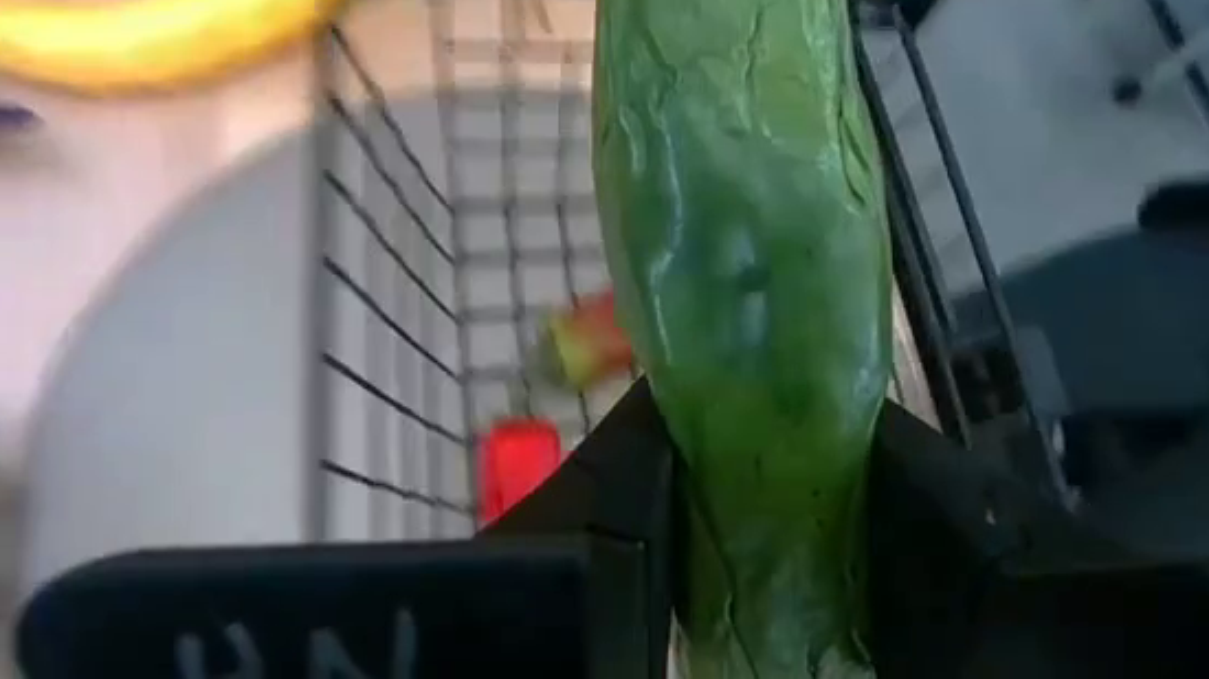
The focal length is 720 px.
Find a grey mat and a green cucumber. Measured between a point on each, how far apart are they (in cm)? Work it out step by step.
Grey mat: at (176, 394), depth ≈ 26.6 cm
Green cucumber: at (746, 264), depth ≈ 7.9 cm
Difference across the image ≈ 20.9 cm
Depth difference = 26.6 - 7.9 = 18.7 cm
Distance = √(difference across the image² + depth difference²) = √(20.9² + 18.7²) = 28.0 cm
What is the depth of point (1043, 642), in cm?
4.9
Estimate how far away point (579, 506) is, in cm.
6.7
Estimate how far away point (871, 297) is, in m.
0.08
